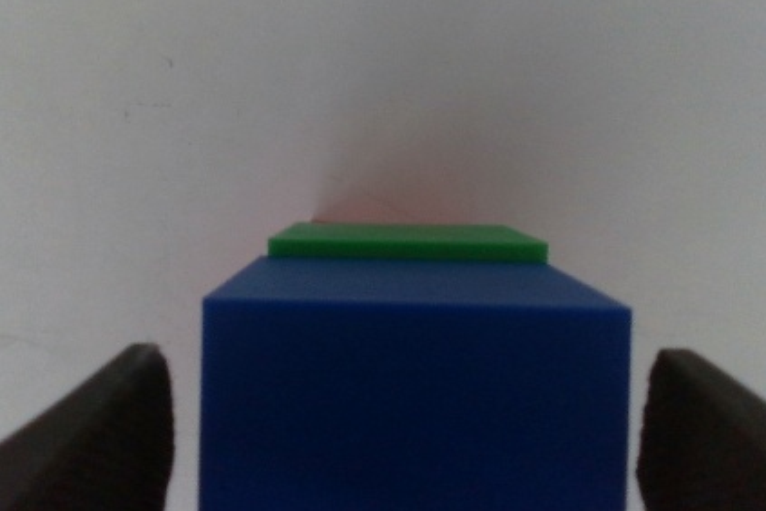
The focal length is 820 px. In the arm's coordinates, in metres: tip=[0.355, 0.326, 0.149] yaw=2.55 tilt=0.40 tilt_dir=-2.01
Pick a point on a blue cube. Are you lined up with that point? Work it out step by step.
Blue cube: at (415, 388)
Going straight down, the gripper lands at: (408, 405)
Gap right in the image ≈ 0.001 m
Gap up in the image ≈ 0.003 m
Image right, in the arm's axes = (cos(yaw), sin(yaw)) = (cos(2.55), sin(2.55)) = (-0.830, 0.558)
Image up, in the arm's axes = (-sin(yaw), cos(yaw)) = (-0.558, -0.830)
Move = gap right * image right + gap up * image up = 0.001 * (-0.830, 0.558) + 0.003 * (-0.558, -0.830) = (-0.003, -0.002) m
Target = tip + move = (0.355, 0.326) + (-0.003, -0.002) = (0.352, 0.324) m
Distance to move = sqrt((-0.003)^2 + (-0.002)^2) = 0.004 m
Lined up (within 0.02 m)? 0.004 < 0.02, so yes
